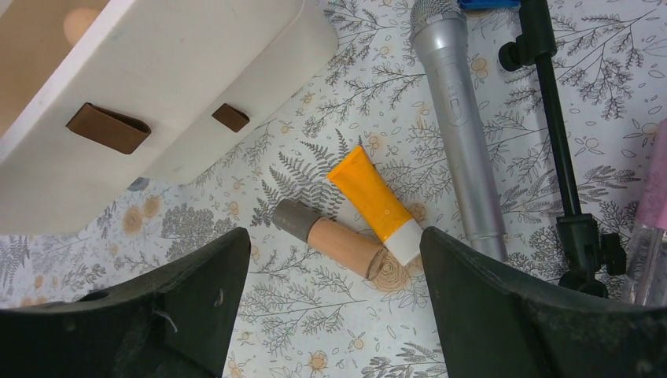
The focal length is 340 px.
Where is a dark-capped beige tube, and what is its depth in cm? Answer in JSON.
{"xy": [355, 251], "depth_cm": 30.3}
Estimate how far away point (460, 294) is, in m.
0.102
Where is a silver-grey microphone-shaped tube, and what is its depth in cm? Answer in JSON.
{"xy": [438, 38], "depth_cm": 27.9}
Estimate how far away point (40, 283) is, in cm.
54.0
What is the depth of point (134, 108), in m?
0.197
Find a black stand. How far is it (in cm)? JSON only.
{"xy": [591, 251], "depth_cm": 22.2}
